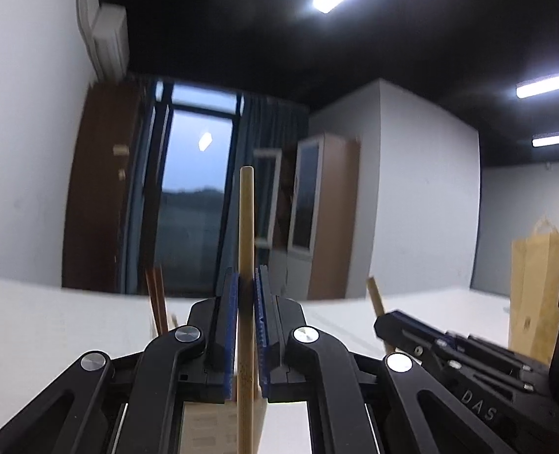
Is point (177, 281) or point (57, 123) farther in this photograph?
point (177, 281)

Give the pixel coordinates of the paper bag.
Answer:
(535,288)

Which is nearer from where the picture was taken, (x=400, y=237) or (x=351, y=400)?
(x=351, y=400)

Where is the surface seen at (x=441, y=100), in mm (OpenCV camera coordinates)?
(1870, -1363, 2837)

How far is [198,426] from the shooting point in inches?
7.22

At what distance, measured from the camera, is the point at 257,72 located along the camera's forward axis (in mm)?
2976

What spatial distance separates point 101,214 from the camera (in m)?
1.974

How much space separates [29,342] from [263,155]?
3.208m

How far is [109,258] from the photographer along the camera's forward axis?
201.5cm

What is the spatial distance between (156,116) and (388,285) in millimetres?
3077

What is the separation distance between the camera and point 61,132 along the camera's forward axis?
148.7cm

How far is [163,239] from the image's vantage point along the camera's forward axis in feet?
10.812

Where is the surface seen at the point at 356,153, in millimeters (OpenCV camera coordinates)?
(718, -669, 2676)

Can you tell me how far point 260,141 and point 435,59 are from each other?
219.1 centimetres

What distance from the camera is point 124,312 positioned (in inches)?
27.84

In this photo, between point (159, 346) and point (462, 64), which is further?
point (462, 64)

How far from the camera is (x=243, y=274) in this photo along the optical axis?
0.117 meters

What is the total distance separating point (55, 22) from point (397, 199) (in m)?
2.791
